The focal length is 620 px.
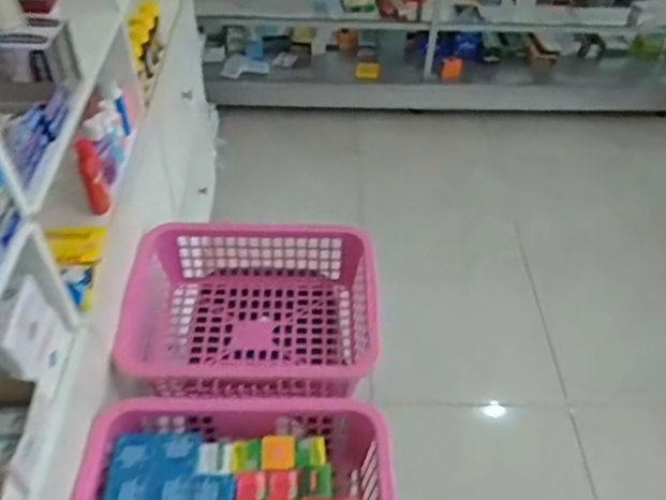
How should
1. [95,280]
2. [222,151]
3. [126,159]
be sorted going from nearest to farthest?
[95,280]
[126,159]
[222,151]

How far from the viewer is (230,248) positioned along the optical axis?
1.146m

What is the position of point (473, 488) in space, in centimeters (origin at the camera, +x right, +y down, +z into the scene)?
(48.3, 82.0, 212.7)

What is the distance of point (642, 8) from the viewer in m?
2.078

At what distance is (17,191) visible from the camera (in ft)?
2.219

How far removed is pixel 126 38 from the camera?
1.086m

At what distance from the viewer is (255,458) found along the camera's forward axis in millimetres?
862

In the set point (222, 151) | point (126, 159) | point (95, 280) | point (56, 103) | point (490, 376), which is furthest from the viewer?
point (490, 376)

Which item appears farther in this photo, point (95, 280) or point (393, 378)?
point (393, 378)

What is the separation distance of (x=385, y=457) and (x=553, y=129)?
5.607ft

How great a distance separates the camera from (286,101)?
219.8 cm

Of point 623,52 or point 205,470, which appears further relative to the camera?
point 623,52

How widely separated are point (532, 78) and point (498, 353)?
1004mm

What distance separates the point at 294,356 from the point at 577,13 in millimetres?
1728

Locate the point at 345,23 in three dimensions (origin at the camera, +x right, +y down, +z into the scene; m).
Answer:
(0.047, -0.828, 2.261)

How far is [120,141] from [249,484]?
610 millimetres

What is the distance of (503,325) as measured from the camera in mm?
2190

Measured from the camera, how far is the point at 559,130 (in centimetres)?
221.8

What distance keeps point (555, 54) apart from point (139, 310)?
6.250ft

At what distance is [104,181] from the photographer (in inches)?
39.42

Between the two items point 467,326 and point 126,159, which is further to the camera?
point 467,326

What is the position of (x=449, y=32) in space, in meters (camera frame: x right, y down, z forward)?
(0.432, -0.802, 2.288)

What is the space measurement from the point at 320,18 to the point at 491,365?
1410 mm
